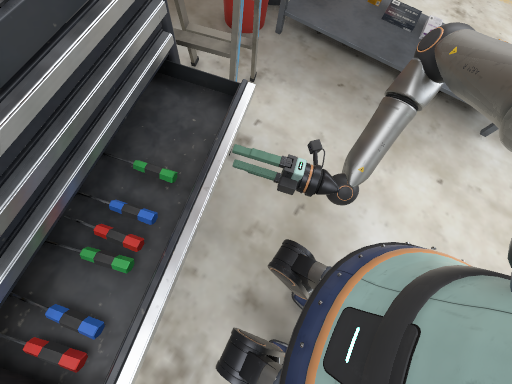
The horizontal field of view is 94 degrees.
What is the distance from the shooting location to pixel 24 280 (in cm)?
46.2

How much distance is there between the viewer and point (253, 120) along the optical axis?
4.620 ft

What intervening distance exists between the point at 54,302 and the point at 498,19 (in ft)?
11.16

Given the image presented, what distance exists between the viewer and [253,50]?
1276 mm

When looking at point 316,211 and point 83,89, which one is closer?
point 83,89

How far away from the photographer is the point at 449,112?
1593 mm

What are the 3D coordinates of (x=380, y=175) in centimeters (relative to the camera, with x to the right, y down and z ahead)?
(70.1, -9.3, 135.4)

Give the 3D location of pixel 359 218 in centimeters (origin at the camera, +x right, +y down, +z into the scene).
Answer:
(53.4, 13.7, 124.2)

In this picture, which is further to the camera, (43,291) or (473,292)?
(43,291)

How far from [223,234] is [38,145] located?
2.779ft

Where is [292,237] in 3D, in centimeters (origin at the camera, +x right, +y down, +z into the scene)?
(17.7, 22.1, 116.9)

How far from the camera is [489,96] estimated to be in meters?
0.28

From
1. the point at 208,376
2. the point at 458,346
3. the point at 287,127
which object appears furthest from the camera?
the point at 287,127

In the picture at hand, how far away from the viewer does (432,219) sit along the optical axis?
128.2cm

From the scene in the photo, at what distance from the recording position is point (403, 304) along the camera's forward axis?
0.740ft

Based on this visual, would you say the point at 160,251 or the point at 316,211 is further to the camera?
the point at 316,211

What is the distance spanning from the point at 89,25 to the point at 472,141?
6.525ft

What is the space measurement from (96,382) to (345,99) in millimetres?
1687

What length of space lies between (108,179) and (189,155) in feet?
0.62

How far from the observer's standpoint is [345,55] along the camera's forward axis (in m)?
1.70

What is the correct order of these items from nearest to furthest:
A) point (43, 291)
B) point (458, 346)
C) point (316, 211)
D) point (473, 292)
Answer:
point (458, 346), point (473, 292), point (43, 291), point (316, 211)

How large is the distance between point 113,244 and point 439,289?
1.789 ft

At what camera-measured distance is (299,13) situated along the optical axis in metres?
1.58
